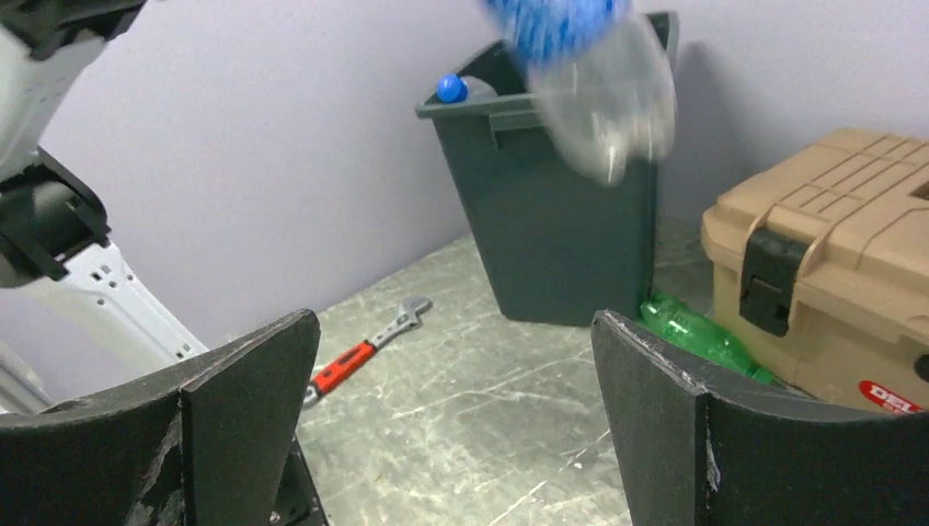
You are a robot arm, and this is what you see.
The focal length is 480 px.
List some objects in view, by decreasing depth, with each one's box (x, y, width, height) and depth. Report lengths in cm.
red adjustable wrench: [303, 297, 129, 112]; 70.9 cm
dark green trash bin: [416, 12, 261, 315]; 59.0 cm
green plastic bottle: [641, 294, 135, 91]; 58.5 cm
tan plastic case: [702, 129, 227, 285]; 42.5 cm

